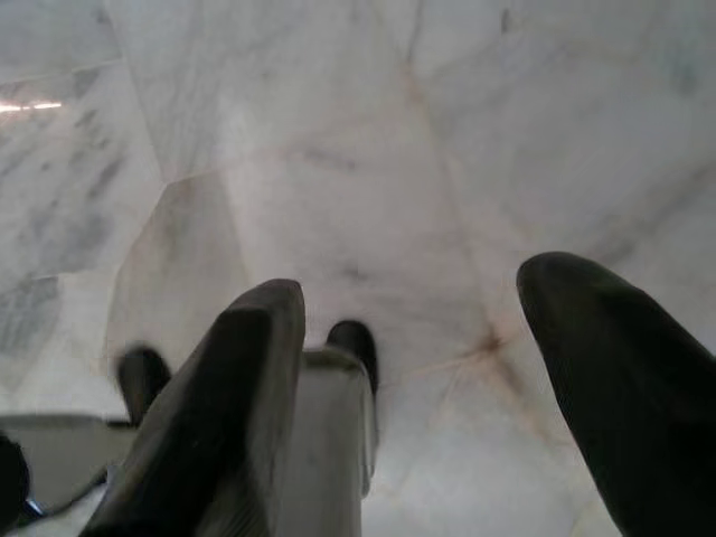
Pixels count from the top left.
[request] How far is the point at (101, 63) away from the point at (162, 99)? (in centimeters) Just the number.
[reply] 11.4
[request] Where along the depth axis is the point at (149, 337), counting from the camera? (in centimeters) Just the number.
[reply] 66.5
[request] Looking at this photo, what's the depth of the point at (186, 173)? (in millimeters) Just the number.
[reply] 671
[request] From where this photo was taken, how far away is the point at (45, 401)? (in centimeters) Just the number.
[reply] 67.6
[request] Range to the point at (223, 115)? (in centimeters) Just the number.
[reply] 67.0
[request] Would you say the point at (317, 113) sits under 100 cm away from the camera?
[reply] Yes.
